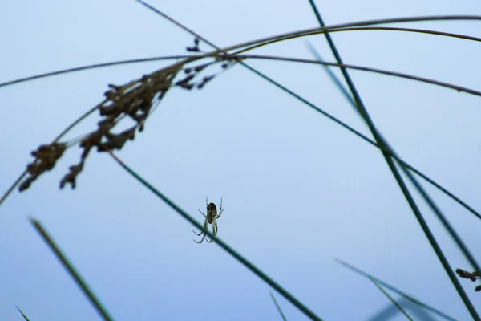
**What's the camera's distance to the spider? Roughly is fine.**
roughly 11 in

